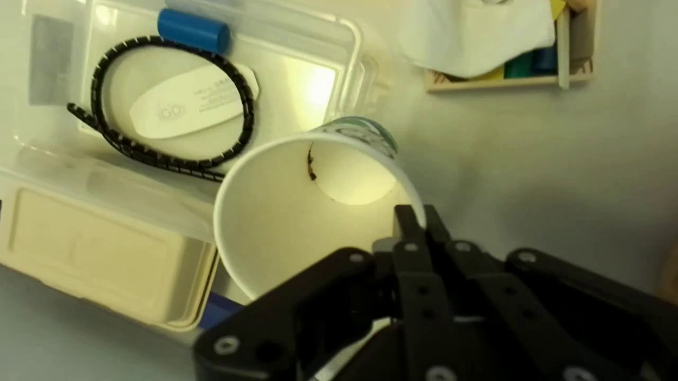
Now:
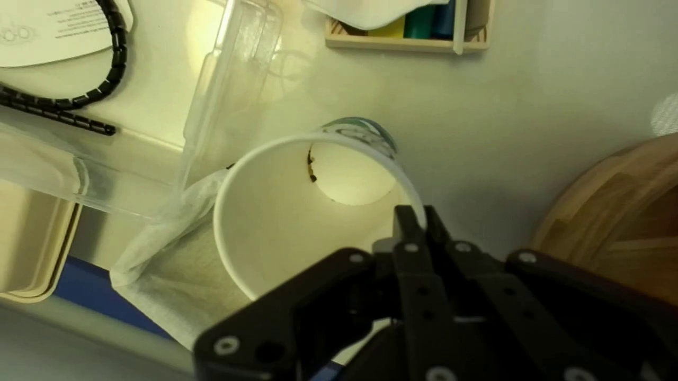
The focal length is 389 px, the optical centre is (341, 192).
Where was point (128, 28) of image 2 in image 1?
[255, 98]
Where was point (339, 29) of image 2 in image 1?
[441, 79]
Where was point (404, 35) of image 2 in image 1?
[505, 76]
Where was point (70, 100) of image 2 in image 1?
[210, 160]
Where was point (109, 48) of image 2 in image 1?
[240, 115]
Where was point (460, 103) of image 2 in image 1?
[565, 134]
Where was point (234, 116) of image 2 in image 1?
hidden
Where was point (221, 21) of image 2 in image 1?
[330, 82]
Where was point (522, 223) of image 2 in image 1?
[649, 253]
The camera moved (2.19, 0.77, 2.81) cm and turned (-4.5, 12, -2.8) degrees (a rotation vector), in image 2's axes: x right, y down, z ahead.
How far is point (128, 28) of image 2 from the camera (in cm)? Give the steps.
In image 1: (255, 98)
Lens distortion: small
With the camera's turn undone = (255, 98) rotated by (4.5, -12, 2.8) degrees = (167, 50)
Disparity in x = 167 - 128 = 39 px
Pixels from centre = 167 - 341 = -174 px
Depth = (focal length × move right - pixels from centre × move ahead) / disparity = (389 × 2.19 - (-174) × 2.81) / 39 = (851.91 - (-488.94)) / 39 = 1340.85 / 39 = 34.4 cm
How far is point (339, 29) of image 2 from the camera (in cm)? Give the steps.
In image 1: (441, 79)
Lens distortion: small
With the camera's turn undone = (441, 79) rotated by (4.5, -12, 2.8) degrees = (365, 52)
Disparity in x = 365 - 339 = 26 px
Pixels from centre = 365 - 341 = 24 px
Depth = (focal length × move right - pixels from centre × move ahead) / disparity = (389 × 2.19 - 24 × 2.81) / 26 = (851.91 - 67.44) / 26 = 784.47 / 26 = 30.2 cm
